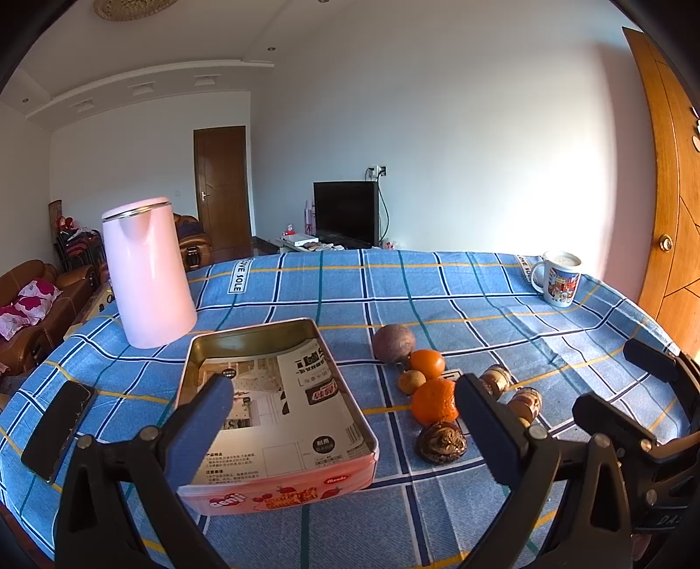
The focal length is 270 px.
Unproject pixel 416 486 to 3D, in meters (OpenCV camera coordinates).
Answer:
(0.057, 0.143, 0.162)

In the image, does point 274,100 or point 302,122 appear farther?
point 274,100

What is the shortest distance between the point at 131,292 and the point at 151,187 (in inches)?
158.88

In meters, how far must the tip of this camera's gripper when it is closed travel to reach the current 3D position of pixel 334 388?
0.142

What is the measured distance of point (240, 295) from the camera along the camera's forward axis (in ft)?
1.516

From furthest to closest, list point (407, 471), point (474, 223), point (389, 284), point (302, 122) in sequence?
point (302, 122), point (474, 223), point (389, 284), point (407, 471)

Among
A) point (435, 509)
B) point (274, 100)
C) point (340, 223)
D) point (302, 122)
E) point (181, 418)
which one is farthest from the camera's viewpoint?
point (274, 100)

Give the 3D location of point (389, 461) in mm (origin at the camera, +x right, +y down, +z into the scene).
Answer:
(39, 132, 188)

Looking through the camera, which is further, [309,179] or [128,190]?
[128,190]

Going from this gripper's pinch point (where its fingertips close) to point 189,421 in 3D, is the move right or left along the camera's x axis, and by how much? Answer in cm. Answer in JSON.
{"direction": "left", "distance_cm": 4.9}

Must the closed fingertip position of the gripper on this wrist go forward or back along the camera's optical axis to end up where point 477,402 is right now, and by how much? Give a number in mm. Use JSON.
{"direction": "back", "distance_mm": 45}

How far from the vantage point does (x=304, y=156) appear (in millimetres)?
2487

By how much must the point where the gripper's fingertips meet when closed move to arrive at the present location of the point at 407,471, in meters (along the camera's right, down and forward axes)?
(0.052, 0.102, 0.046)

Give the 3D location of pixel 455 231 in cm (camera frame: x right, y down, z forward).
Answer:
(64.8, -38.9, 139.6)

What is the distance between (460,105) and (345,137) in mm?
1074

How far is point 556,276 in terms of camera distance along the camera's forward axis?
0.403m

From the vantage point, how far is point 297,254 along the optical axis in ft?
1.708

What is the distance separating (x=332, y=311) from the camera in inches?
16.90

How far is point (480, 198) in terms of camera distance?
47.45 inches

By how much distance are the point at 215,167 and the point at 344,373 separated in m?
4.424

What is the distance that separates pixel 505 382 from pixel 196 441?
0.270 metres

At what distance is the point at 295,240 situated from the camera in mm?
2294

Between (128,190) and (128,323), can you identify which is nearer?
(128,323)

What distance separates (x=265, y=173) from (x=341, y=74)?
2070 mm

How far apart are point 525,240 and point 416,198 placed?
73.4 cm

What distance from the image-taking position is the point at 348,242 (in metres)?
1.957

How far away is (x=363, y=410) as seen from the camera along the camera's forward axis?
24.3cm
